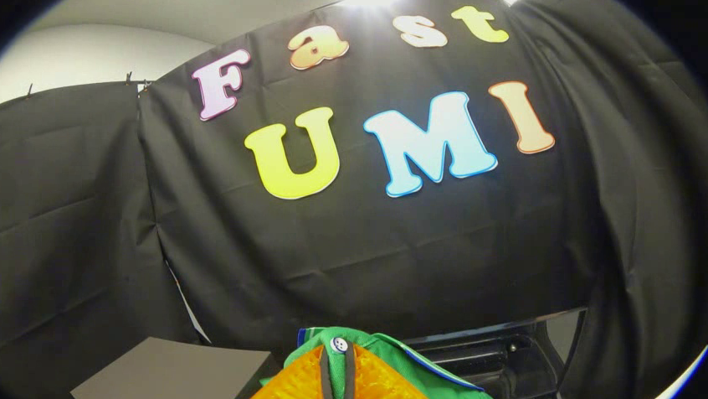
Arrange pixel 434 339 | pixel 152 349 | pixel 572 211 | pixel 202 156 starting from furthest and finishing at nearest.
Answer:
pixel 202 156 > pixel 572 211 > pixel 152 349 > pixel 434 339

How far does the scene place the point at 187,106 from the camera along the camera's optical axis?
3.033ft

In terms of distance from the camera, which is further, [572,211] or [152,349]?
[572,211]

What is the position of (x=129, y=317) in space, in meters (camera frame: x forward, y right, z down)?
(0.597, -0.752, 0.411)

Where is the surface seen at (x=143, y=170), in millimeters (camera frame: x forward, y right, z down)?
(867, -839, -173)

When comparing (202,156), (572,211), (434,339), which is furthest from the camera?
(202,156)

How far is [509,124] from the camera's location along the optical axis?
76.6 centimetres

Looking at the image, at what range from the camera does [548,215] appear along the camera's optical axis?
0.74 metres

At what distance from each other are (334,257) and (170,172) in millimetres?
732

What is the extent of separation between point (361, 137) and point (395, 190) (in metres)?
0.22

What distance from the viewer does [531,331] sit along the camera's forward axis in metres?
0.25

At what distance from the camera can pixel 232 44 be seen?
3.087ft

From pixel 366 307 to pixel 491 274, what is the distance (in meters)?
0.43

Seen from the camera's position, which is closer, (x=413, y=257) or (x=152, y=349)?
(x=152, y=349)

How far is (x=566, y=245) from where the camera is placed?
733 mm

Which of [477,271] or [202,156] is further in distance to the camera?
[202,156]

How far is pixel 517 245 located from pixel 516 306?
0.25 m

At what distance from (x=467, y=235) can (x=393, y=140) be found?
40.1 centimetres

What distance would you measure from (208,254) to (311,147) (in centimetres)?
56.2

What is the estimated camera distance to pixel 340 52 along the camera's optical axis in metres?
0.89

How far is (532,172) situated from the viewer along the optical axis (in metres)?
0.75

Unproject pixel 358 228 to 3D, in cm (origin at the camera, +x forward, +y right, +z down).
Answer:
(84.4, 1.4, 10.2)

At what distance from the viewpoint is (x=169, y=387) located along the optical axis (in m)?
0.23
